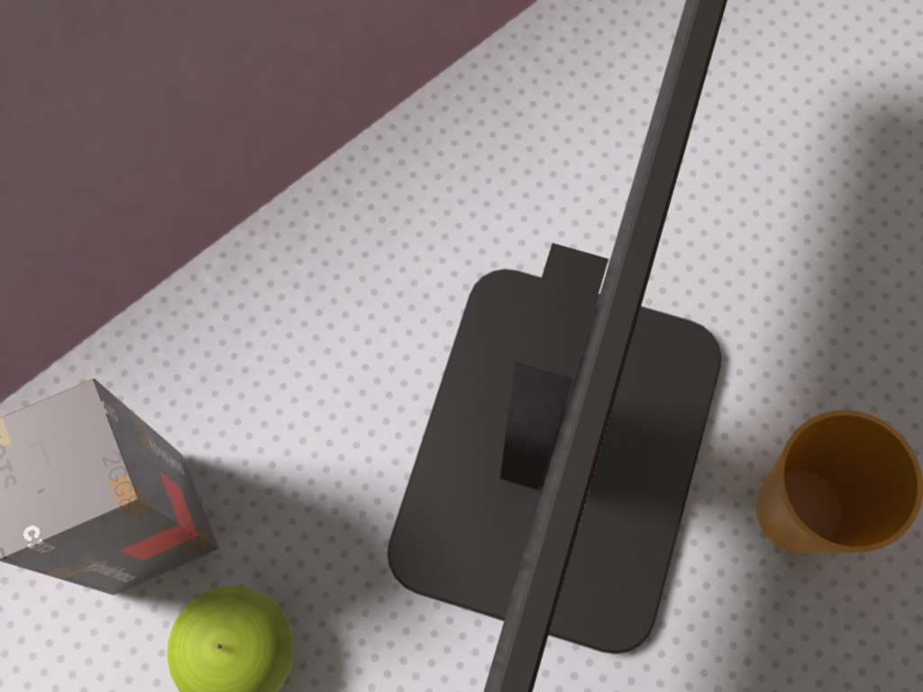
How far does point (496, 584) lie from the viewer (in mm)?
735

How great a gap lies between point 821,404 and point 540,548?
541 millimetres

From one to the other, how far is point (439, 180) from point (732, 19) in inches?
9.56

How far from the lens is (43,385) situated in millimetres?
783

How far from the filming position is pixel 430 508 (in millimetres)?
749

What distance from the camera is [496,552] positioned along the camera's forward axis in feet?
2.430

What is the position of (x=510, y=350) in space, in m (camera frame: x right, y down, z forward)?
(0.032, 0.003, 0.778)

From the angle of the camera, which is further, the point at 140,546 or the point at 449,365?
the point at 449,365

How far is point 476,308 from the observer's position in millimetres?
786

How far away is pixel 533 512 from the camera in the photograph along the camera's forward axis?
74.8 cm

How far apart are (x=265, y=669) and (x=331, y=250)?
0.280m

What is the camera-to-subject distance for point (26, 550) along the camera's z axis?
568 millimetres

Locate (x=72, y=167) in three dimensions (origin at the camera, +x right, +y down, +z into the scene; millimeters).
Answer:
(-342, -157, 1055)

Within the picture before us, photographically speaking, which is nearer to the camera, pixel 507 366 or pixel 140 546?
pixel 140 546

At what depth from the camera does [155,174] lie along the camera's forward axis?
45.66 inches

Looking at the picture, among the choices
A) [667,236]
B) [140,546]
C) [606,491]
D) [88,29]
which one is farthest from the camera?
[88,29]

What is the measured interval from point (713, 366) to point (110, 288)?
74.0 centimetres
